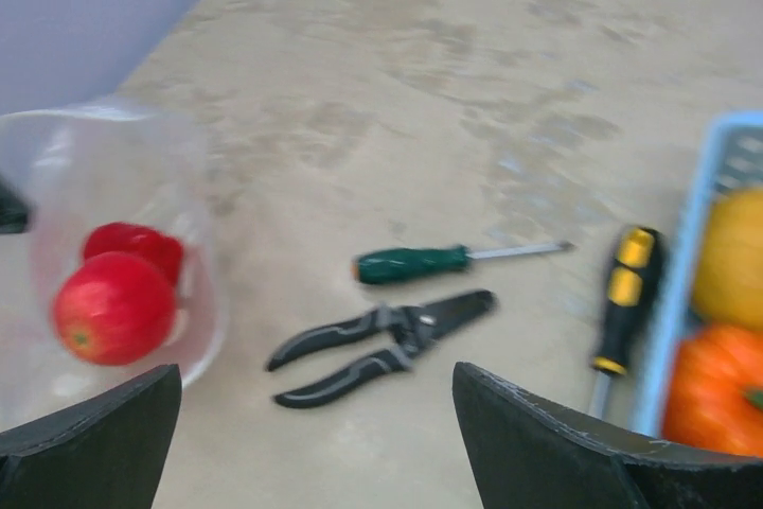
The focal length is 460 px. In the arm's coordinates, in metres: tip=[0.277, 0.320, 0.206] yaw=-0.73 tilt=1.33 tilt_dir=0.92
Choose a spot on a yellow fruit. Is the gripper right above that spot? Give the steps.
Yellow fruit: pixel (727, 296)
Where the gripper would land: (408, 469)
Offset right in the image ≈ 0.193 m
Offset up in the image ≈ 0.069 m
Image right, in the arm's axes = (cos(yaw), sin(yaw)) = (cos(-0.73), sin(-0.73)) = (0.745, -0.667)
Image up, in the arm's axes = (-sin(yaw), cos(yaw)) = (0.667, 0.745)
Move = offset right · image right + offset up · image up = 0.193 · (0.745, -0.667) + 0.069 · (0.667, 0.745) = (0.190, -0.077) m
New position = tip + move = (0.277, 0.320) + (0.190, -0.077) = (0.467, 0.243) m
Distance to move = √(0.190² + (-0.077)²) = 0.205 m
Lined up (within 0.02 m)? 0.205 ≥ 0.02, so no
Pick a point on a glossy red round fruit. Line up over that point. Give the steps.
Glossy red round fruit: pixel (116, 299)
Where the gripper would land: (408, 469)
Offset right in the image ≈ -0.164 m
Offset up in the image ≈ 0.096 m
Image right, in the arm's axes = (cos(yaw), sin(yaw)) = (cos(-0.73), sin(-0.73)) = (0.745, -0.667)
Image up, in the arm's axes = (-sin(yaw), cos(yaw)) = (0.667, 0.745)
Move = offset right · image right + offset up · image up = -0.164 · (0.745, -0.667) + 0.096 · (0.667, 0.745) = (-0.058, 0.181) m
New position = tip + move = (0.277, 0.320) + (-0.058, 0.181) = (0.219, 0.501) m
Distance to move = √((-0.058)² + 0.181²) = 0.190 m
Lined up already (within 0.02 m)? 0.190 ≥ 0.02, so no
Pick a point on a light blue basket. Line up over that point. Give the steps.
Light blue basket: pixel (730, 164)
Where the gripper would land: (408, 469)
Offset right in the image ≈ 0.222 m
Offset up in the image ≈ 0.146 m
Image right, in the arm's axes = (cos(yaw), sin(yaw)) = (cos(-0.73), sin(-0.73)) = (0.745, -0.667)
Image up, in the arm's axes = (-sin(yaw), cos(yaw)) = (0.667, 0.745)
Move = offset right · image right + offset up · image up = 0.222 · (0.745, -0.667) + 0.146 · (0.667, 0.745) = (0.263, -0.039) m
New position = tip + move = (0.277, 0.320) + (0.263, -0.039) = (0.540, 0.281) m
Distance to move = √(0.263² + (-0.039)²) = 0.266 m
Lined up already (within 0.02 m)? 0.266 ≥ 0.02, so no
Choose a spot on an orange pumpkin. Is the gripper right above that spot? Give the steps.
Orange pumpkin: pixel (714, 405)
Where the gripper would land: (408, 469)
Offset right in the image ≈ 0.158 m
Offset up in the image ≈ 0.010 m
Image right, in the arm's axes = (cos(yaw), sin(yaw)) = (cos(-0.73), sin(-0.73)) = (0.745, -0.667)
Image up, in the arm's axes = (-sin(yaw), cos(yaw)) = (0.667, 0.745)
Move = offset right · image right + offset up · image up = 0.158 · (0.745, -0.667) + 0.010 · (0.667, 0.745) = (0.124, -0.098) m
New position = tip + move = (0.277, 0.320) + (0.124, -0.098) = (0.401, 0.222) m
Distance to move = √(0.124² + (-0.098)²) = 0.158 m
Lined up (within 0.02 m)? 0.158 ≥ 0.02, so no
